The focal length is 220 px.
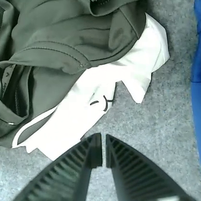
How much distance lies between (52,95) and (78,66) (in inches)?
1.65

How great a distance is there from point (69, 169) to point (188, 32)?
182 mm

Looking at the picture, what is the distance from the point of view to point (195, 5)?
201 mm

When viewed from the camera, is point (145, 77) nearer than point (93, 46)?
No

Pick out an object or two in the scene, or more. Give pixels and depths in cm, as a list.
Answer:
- white shirt [86,107]: 22.7 cm
- olive shirt [48,50]: 19.6 cm

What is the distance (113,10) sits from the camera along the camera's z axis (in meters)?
0.180

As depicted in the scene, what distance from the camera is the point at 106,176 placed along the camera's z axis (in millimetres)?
249

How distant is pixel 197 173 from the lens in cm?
21.7

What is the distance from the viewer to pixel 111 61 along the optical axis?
19.0 cm

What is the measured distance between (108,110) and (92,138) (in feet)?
0.386

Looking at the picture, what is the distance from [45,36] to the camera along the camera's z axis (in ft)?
0.655

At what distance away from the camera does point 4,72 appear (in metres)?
0.225

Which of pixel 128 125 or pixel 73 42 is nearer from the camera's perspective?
pixel 73 42

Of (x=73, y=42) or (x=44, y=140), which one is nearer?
(x=73, y=42)

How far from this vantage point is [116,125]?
24.2cm

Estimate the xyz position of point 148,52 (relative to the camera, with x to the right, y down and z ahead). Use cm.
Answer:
(4.4, -4.4, 19.9)

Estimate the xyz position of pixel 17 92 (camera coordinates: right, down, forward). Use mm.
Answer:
(-86, -8, 234)

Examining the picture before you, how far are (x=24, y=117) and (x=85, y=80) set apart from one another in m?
0.076
